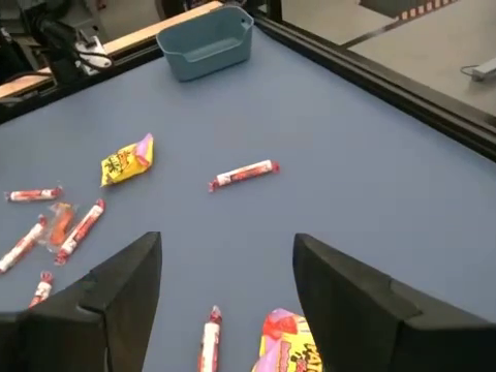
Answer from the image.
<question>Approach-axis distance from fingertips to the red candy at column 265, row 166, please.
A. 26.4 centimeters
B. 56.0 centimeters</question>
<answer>A. 26.4 centimeters</answer>
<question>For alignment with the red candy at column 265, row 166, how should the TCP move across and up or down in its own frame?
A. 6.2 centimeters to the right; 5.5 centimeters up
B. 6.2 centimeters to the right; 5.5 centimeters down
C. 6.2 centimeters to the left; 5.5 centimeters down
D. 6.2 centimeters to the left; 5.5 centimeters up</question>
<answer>B. 6.2 centimeters to the right; 5.5 centimeters down</answer>
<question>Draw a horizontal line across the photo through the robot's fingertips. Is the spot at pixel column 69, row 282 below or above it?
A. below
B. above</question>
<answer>A. below</answer>
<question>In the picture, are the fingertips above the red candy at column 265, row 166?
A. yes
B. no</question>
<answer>B. no</answer>
